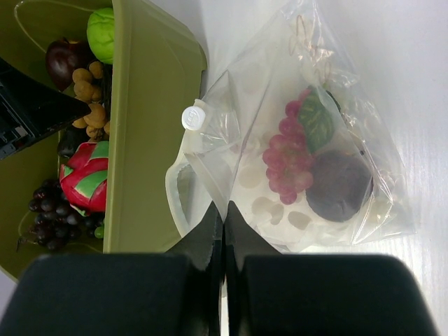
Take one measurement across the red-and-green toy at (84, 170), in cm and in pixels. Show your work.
True size ≈ 9.6 cm
Opposite edges: (84, 143), (84, 214)
Apparent size = 214 − 143 = 71 px
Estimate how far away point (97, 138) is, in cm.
40.8
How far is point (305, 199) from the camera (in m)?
0.32
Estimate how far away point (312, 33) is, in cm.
30.1
